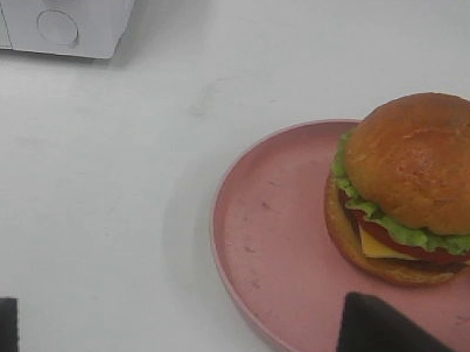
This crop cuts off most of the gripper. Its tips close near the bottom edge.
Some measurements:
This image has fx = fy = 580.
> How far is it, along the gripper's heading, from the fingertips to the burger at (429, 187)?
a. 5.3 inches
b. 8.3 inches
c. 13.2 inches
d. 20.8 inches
b
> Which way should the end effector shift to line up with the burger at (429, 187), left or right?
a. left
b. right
b
